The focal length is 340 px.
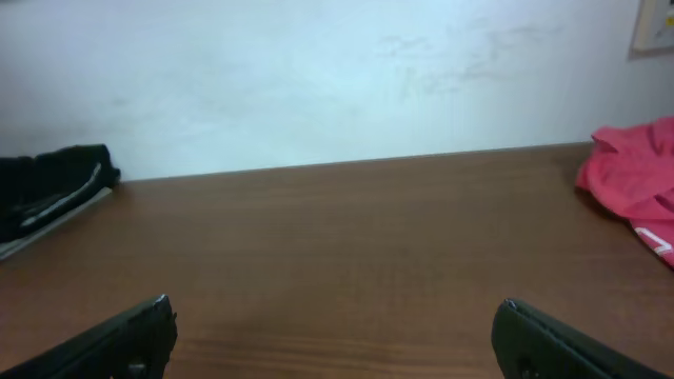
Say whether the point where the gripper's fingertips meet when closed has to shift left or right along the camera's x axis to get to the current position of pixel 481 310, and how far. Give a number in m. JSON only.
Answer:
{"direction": "right", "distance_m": 0.141}

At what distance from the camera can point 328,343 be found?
1.054ft

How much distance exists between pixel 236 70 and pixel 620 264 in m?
0.611

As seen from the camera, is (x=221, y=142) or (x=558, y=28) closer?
(x=558, y=28)

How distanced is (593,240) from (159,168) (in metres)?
0.772

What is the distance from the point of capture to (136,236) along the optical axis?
0.556m

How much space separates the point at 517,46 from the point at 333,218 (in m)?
0.394

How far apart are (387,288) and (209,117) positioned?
490 millimetres

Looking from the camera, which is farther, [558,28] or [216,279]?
[558,28]

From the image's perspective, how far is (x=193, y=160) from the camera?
72.1 cm

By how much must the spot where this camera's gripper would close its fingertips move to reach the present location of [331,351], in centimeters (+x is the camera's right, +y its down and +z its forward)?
(-0.2, 11.5, 21.9)

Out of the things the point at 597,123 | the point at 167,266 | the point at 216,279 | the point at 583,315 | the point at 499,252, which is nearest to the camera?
the point at 583,315

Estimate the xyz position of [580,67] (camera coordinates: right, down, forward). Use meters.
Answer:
(0.388, -0.189, 0.532)

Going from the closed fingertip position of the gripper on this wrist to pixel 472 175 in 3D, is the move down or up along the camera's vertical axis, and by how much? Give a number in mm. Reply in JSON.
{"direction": "up", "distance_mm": 56}

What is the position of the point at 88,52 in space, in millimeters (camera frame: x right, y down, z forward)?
(-461, -256, 636)

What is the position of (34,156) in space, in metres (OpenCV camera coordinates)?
(-0.687, -0.073, 0.775)

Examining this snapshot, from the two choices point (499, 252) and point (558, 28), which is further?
point (558, 28)

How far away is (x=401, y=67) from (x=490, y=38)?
141mm

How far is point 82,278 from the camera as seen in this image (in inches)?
18.85

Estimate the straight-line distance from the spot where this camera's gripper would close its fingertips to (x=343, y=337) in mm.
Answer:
253

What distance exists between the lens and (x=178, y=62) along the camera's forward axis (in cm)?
62.1

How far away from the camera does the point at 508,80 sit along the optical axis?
55.7cm

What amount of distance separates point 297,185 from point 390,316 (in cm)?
33.0

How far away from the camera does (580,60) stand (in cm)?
52.8

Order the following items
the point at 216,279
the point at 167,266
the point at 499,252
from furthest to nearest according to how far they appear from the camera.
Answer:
the point at 167,266, the point at 216,279, the point at 499,252

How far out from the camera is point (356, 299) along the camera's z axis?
36.2 centimetres

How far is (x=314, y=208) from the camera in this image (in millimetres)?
539
